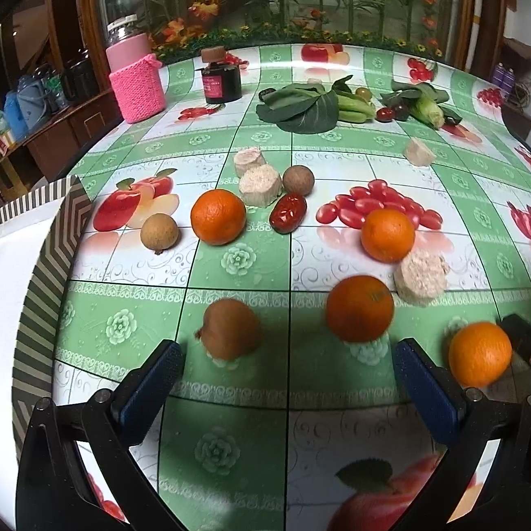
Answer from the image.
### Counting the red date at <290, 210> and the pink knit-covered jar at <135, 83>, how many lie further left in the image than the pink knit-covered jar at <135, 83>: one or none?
none

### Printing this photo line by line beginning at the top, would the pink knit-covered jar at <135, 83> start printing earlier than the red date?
yes

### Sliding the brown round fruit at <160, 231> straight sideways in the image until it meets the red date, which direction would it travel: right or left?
right

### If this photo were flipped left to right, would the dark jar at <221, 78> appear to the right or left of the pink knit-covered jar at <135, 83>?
left

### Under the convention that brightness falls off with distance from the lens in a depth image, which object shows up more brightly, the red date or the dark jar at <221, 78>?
the red date

